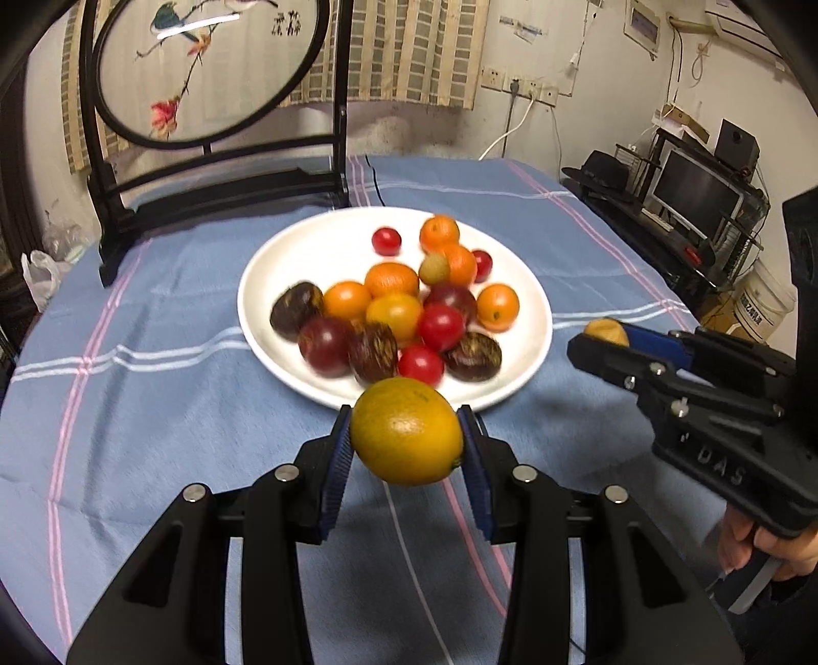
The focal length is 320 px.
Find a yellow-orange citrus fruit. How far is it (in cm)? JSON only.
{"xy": [407, 431], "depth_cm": 9.3}
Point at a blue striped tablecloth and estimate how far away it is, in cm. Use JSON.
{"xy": [154, 409], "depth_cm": 17.4}
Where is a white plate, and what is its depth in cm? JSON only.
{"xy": [266, 287], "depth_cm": 24.3}
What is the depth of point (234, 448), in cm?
16.9
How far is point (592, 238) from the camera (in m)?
0.409
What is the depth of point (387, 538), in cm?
14.7
